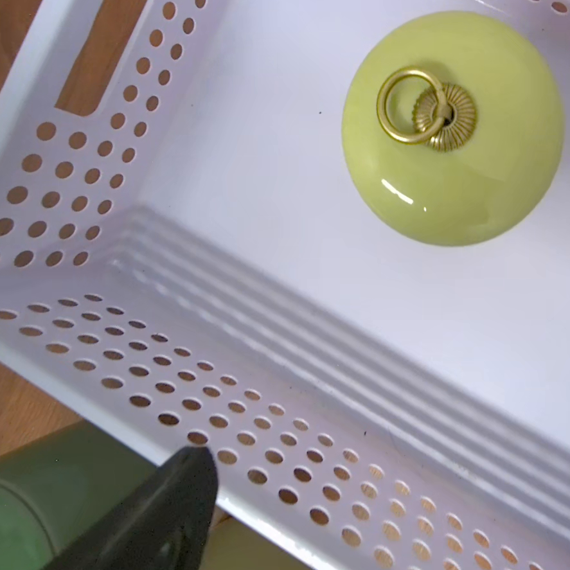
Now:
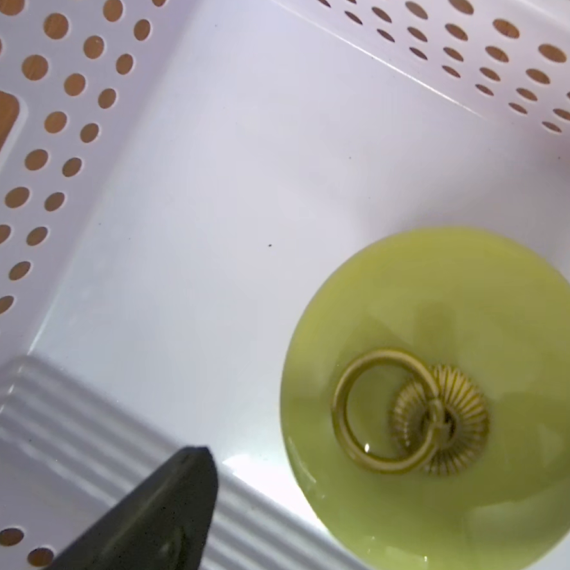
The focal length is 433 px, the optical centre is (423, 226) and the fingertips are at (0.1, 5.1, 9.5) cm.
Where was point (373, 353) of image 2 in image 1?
[402, 70]
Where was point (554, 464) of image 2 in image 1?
[515, 163]
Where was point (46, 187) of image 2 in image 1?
[160, 63]
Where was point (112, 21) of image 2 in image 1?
out of view
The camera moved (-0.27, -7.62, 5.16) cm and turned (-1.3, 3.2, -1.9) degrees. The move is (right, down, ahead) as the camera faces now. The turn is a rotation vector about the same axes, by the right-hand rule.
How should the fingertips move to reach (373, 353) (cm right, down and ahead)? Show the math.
Match in image 1: (402, 70)
Lens distortion: small, but non-square pixels can throw off triangulation
Estimated depth ≈ 9.2 cm
Right of the camera ≈ -1.1 cm
Down from the camera ≈ 2.5 cm
Offset = (right, down, depth) - fingertips = (-1.1, 2.5, 9.2) - (0.1, 5.1, 9.5) = (-1.2, -2.6, -0.3) cm
Is that point where the fingertips would close? no
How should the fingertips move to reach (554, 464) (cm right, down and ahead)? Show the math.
Match in image 1: (515, 163)
Lens distortion: small
Without the rotation = (515, 163) rotated by (1.3, -3.2, 1.9) degrees = (492, 156)
Disparity in y = 156 - 464 = -308 px
Pixels from centre = 156 - 226 = -70 px
Depth = (focal length · move down - pixels from centre · move ahead) / disparity = (433 · (-7.62) - (-70) · 5.16) / (-308) = (-3299.46 - (-361.2)) / (-308) = -2938.26 / (-308) = 9.5 cm
Right of the camera ≈ 2.9 cm
Down from the camera ≈ 4.9 cm
Offset = (right, down, depth) - fingertips = (2.9, 4.9, 9.5) - (0.1, 5.1, 9.5) = (2.8, -0.2, 0.0) cm
Is that point where the fingertips would close? maybe
